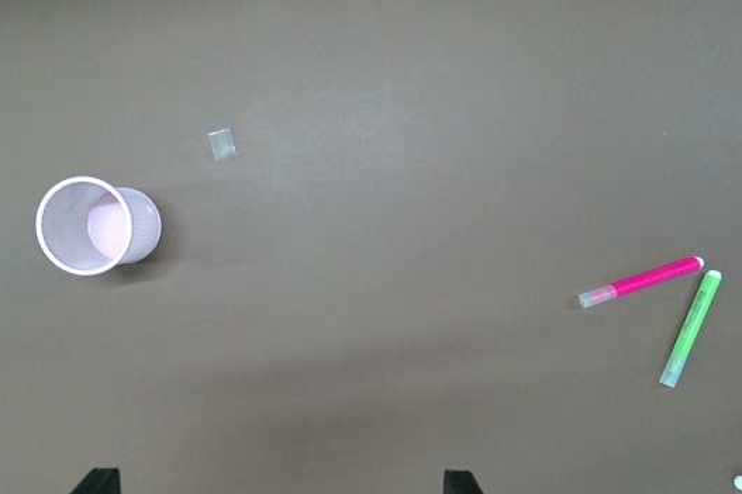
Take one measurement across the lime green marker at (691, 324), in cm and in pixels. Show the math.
Physical span ≈ 13.3 cm
Opposite edges: (666, 385), (715, 270)
Span in pixels = sqrt((715 - 666)^2 + (385 - 270)^2) = 125 px
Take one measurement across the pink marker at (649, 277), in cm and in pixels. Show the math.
Physical span ≈ 13.5 cm
Opposite edges: (581, 301), (703, 259)
Span in pixels = sqrt((703 - 581)^2 + (301 - 259)^2) = 129 px
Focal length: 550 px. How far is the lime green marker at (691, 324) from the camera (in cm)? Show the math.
Depth = focal length * physical span / span in pixels = 550 * 13.3 / 125 = 58.5 cm
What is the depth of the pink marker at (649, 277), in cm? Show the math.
Depth = focal length * physical span / span in pixels = 550 * 13.5 / 129 = 57.6 cm
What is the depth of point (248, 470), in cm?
61.5
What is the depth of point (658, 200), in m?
0.573
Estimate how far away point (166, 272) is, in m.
0.597
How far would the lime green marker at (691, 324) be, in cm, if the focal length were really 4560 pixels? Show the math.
Depth = focal length * physical span / span in pixels = 4560 * 13.3 / 125 = 485.2 cm
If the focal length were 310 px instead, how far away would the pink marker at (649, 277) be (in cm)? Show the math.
Depth = focal length * physical span / span in pixels = 310 * 13.5 / 129 = 32.4 cm
